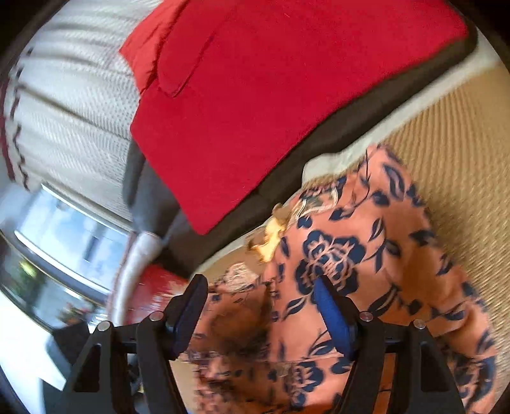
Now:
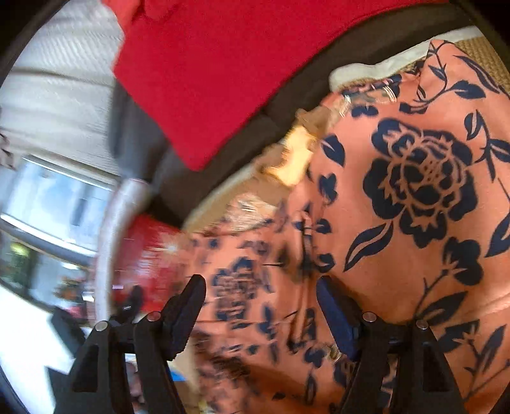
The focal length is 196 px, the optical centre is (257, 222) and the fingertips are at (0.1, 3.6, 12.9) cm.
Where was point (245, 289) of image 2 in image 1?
[234, 330]
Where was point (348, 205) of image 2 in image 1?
[288, 284]
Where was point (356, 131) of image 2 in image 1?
[297, 237]
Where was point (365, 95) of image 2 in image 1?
[316, 199]
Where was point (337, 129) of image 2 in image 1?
[288, 233]
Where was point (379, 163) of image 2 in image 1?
[303, 262]
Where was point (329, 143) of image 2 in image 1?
[283, 242]
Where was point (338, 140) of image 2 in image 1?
[287, 241]
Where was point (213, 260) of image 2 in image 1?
[213, 309]
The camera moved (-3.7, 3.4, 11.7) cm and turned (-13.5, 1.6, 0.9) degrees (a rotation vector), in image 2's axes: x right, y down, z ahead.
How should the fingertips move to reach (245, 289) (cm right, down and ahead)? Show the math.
Same point in image 1: (234, 330)
Lens distortion: too large to triangulate
Depth: about 23.2 cm
Right of the camera: about -1.6 cm
Down from the camera: about 8.2 cm
Offset = (right, down, depth) - fingertips = (-1.6, 8.2, 23.2) - (0.1, 3.6, 12.9) = (-1.7, 4.6, 10.3) cm
Would the fingertips close on that exact spot? no
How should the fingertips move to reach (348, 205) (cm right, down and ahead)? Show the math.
Same point in image 1: (288, 284)
Lens distortion: too large to triangulate
Depth: about 13.9 cm
Right of the camera: about 7.0 cm
Down from the camera: about -1.3 cm
Offset = (right, down, depth) - fingertips = (7.0, -1.3, 13.9) - (0.1, 3.6, 12.9) = (6.9, -4.9, 1.0) cm
Would the fingertips close on that exact spot? no
